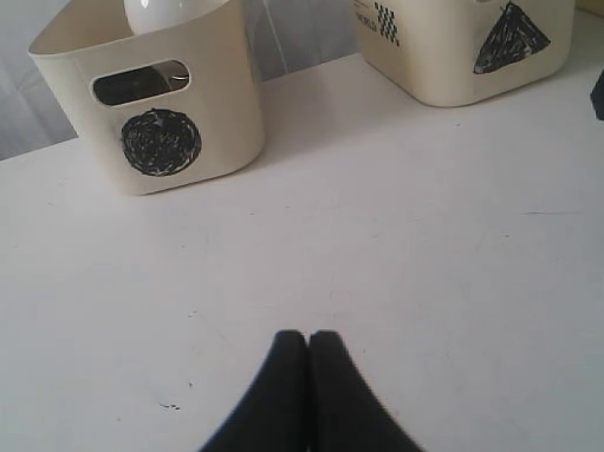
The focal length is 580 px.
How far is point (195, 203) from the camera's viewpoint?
50.1 centimetres

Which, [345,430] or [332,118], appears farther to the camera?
[332,118]

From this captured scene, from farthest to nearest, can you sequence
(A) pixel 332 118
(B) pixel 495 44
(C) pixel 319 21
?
(C) pixel 319 21 > (A) pixel 332 118 > (B) pixel 495 44

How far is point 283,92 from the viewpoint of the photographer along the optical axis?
67.7 cm

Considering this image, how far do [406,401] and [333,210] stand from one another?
18.7 centimetres

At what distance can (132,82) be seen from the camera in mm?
465

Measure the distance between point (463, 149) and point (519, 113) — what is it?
71 millimetres

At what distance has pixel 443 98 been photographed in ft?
1.726

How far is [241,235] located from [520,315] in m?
0.212

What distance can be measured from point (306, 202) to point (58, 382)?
0.217 m

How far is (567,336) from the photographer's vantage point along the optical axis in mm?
297

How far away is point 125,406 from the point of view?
325 millimetres

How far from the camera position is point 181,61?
444 millimetres

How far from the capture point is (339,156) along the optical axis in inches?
20.24

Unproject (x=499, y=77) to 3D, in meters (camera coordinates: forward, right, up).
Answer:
(0.512, 0.173, 0.131)

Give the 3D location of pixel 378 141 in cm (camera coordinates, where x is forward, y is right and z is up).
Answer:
(52.1, 6.9, 7.6)

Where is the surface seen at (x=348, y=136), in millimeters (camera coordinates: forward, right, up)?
(544, 43, 84)

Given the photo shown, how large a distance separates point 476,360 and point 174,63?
32.2cm

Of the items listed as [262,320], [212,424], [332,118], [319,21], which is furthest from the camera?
[319,21]

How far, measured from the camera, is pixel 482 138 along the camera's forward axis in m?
0.483

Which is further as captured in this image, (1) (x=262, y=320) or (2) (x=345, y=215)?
(2) (x=345, y=215)

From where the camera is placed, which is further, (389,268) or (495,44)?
(495,44)

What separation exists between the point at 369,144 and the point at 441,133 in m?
0.063
